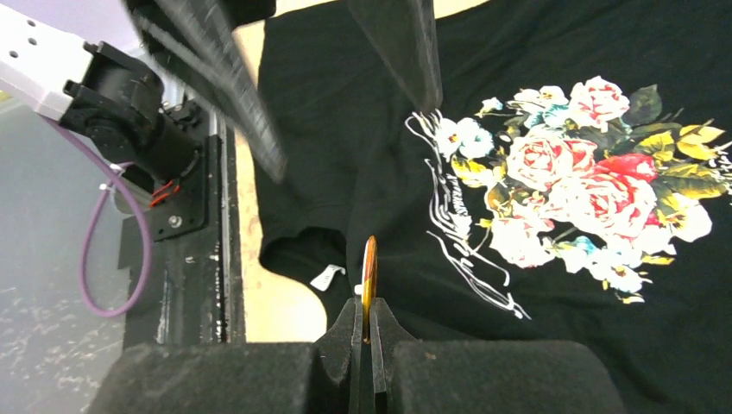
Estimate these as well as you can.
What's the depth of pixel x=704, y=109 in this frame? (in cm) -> I'd say 31.9 cm.
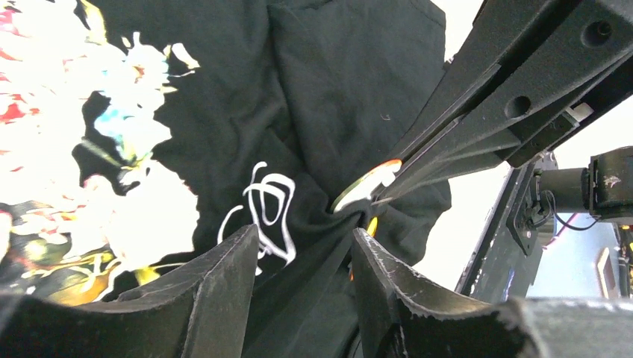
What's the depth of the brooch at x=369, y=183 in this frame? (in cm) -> I'd say 15.6 cm.
